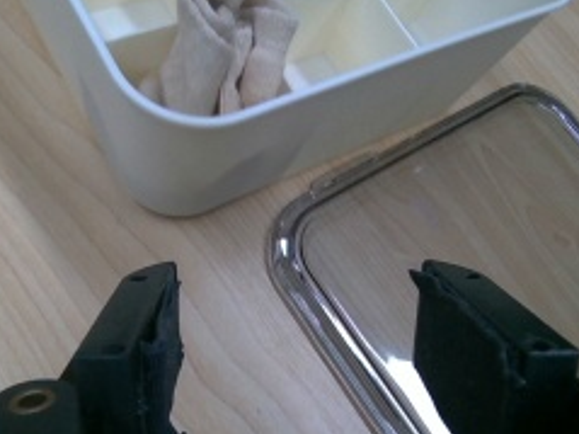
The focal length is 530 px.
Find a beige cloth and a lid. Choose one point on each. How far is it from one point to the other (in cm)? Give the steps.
Beige cloth: pixel (216, 76), depth ≈ 17.0 cm
Lid: pixel (497, 197), depth ≈ 26.2 cm
Gap across the image ≈ 13.7 cm
Depth gap = 26.2 − 17.0 = 9.2 cm
Total distance = √(gap across the image² + depth gap²) = √(13.7² + 9.2²) = 16.5 cm
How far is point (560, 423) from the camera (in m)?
0.070
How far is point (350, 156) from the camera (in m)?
0.247
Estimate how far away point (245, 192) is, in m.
0.222
